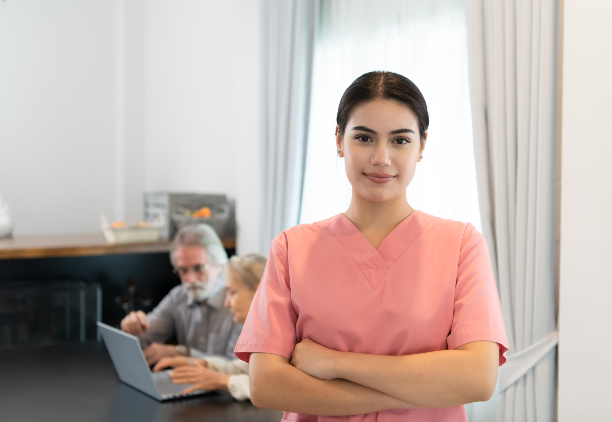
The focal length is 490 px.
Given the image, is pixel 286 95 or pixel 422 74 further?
pixel 286 95

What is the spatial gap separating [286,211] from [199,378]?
122 cm

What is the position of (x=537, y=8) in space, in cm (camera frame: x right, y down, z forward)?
(72, -63, 154)

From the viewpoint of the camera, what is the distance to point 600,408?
1415mm

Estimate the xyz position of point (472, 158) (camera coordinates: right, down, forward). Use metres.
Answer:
(0.63, -0.20, 1.86)

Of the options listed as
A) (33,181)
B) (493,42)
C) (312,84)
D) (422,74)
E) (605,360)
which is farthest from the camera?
(33,181)

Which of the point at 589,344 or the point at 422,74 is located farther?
the point at 422,74

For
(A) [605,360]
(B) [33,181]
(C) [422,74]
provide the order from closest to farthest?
1. (A) [605,360]
2. (C) [422,74]
3. (B) [33,181]

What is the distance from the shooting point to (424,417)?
0.93 m

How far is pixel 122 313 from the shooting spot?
110 inches

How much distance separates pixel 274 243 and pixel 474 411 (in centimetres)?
122

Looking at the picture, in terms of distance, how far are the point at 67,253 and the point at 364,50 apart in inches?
68.1

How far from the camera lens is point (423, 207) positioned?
2014 mm

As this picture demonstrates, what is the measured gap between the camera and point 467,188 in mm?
1883

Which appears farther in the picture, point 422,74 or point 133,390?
point 422,74

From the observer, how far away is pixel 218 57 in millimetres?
3223

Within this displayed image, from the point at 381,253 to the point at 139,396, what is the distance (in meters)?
0.92

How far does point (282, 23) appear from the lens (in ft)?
8.46

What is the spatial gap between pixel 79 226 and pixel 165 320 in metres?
1.72

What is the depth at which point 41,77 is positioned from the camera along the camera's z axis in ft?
11.3

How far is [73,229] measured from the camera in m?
3.60

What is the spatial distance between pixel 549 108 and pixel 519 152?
0.16 meters

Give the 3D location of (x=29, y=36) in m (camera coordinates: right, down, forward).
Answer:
(-1.90, -1.20, 3.40)
